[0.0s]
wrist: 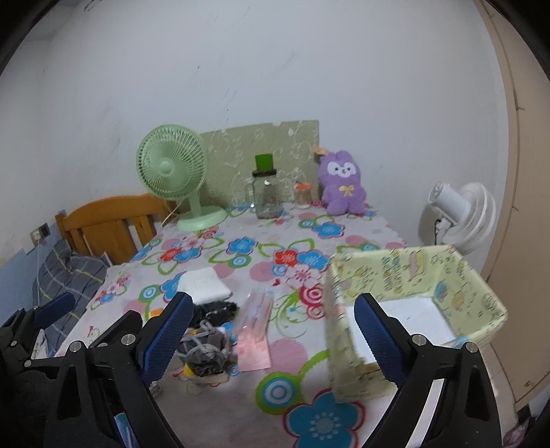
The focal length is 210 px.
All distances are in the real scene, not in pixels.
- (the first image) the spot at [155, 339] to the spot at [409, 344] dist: 10.0 centimetres
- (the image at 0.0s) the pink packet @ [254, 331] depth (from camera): 25.9 centimetres
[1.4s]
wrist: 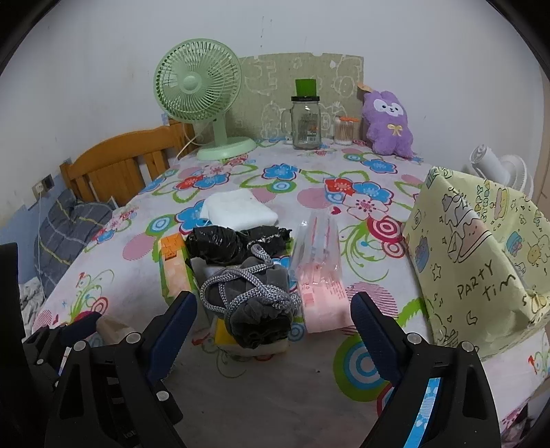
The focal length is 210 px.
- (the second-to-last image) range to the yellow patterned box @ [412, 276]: 25.3 centimetres
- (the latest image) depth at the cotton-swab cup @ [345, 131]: 51.5 centimetres
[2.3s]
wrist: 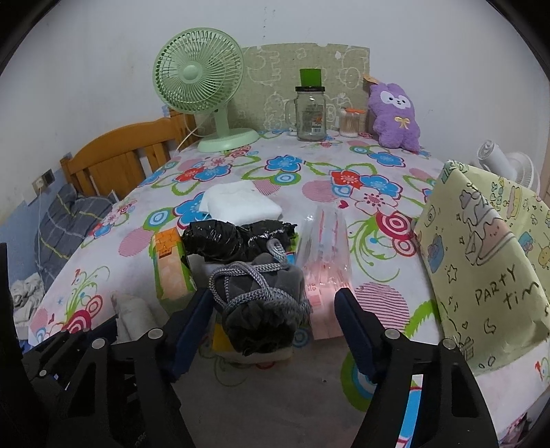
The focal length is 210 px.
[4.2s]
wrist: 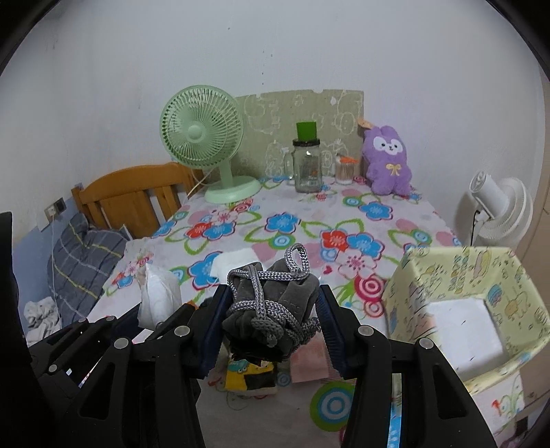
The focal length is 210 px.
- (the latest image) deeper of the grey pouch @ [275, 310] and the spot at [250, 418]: the spot at [250, 418]
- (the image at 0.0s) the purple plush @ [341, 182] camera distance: 59.0 centimetres
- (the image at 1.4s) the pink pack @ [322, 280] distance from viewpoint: 17.7 centimetres
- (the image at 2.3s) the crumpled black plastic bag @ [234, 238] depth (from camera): 18.0 centimetres
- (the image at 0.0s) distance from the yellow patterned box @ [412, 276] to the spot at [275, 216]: 44.5 centimetres
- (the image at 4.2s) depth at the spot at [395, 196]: 50.5 centimetres
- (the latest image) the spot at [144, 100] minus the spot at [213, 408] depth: 41.0 centimetres
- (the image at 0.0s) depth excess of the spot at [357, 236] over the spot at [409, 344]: 42.4 centimetres
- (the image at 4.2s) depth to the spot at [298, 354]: 20.4 centimetres
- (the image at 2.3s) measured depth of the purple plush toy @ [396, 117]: 40.7 centimetres
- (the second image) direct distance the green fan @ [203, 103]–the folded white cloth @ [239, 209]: 31.8 centimetres
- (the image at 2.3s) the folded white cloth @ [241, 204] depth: 23.9 centimetres
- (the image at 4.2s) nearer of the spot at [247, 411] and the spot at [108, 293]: the spot at [247, 411]
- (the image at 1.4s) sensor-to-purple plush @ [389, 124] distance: 43.7 centimetres
